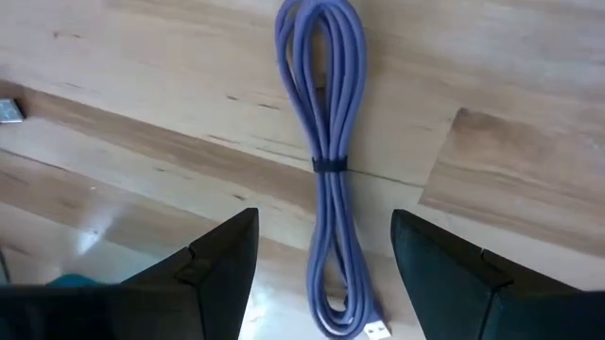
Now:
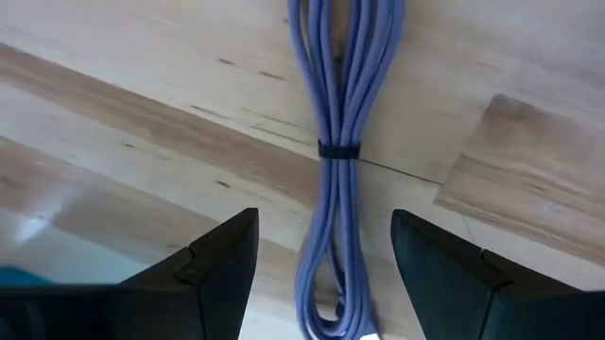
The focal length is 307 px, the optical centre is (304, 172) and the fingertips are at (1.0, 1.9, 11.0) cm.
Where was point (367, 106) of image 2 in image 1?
[348, 125]
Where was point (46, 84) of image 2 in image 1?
[95, 125]
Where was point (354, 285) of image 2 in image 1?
[355, 280]
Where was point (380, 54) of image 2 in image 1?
[354, 81]
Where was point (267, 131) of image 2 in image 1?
[271, 152]
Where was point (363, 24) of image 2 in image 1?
[337, 57]
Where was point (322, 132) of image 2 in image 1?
[313, 149]
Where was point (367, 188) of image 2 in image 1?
[358, 193]
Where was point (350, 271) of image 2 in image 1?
[350, 268]
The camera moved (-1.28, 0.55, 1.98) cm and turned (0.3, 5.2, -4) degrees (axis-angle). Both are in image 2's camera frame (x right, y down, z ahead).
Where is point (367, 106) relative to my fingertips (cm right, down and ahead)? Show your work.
In image 1: (348, 125)
Lens distortion: small
Without the rotation = (348, 125) rotated by (-0.3, -5.2, 4) degrees = (323, 129)
Parallax in x = 323 - 367 = -44 px
Pixels from centre = 323 - 304 = 19 px
Depth = (focal length × move right - pixels from centre × move ahead) / parallax = (307 × (-1.28) - 19 × 1.98) / (-44) = (-392.96 - 37.62) / (-44) = -430.58 / (-44) = 9.8 cm
Right of the camera = (x - centre x) × depth / focal length = (367 - 304) × 9.8 / 307 = 2.0 cm
Down from the camera = (y - centre y) × depth / focal length = (106 - 172) × 9.8 / 307 = -2.1 cm
From the fingertips = (right, down, depth) - fingertips = (2.0, -2.1, 9.8) - (1.0, 1.9, 11.0) = (1.0, -4.0, -1.2) cm
Between the fingers? no
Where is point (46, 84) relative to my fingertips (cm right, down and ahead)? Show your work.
In image 1: (95, 125)
Lens distortion: small
Without the rotation = (95, 125) rotated by (-0.3, -5.2, 4) degrees = (56, 107)
Parallax in y = 107 - 84 = 23 px
Pixels from centre = 107 - 172 = -65 px
Depth = (focal length × move down - pixels from centre × move ahead) / parallax = (307 × 0.55 - (-65) × 1.98) / 23 = (168.85 - (-128.7)) / 23 = 297.55 / 23 = 12.9 cm
Right of the camera ≈ -11.0 cm
Down from the camera ≈ -3.8 cm
From the fingertips = (right, down, depth) - fingertips = (-11.0, -3.8, 12.9) - (1.0, 1.9, 11.0) = (-12.0, -5.7, 1.9) cm
Between the fingers? no
